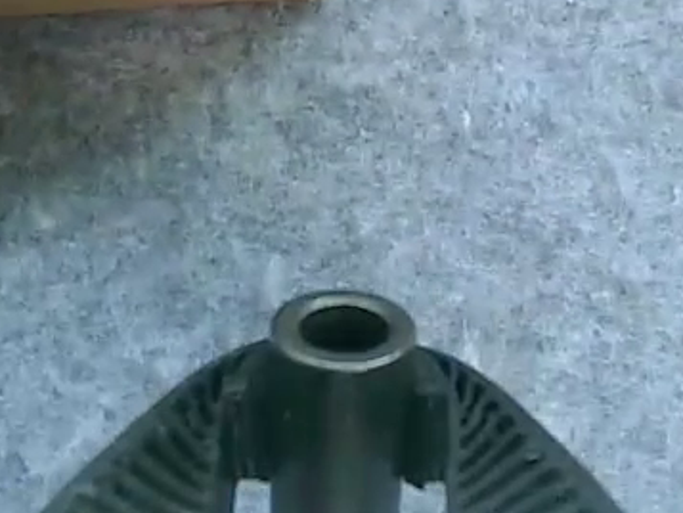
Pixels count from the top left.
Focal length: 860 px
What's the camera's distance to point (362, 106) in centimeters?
18.9
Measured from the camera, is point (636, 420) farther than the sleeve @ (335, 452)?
Yes
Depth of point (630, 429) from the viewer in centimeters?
16.8
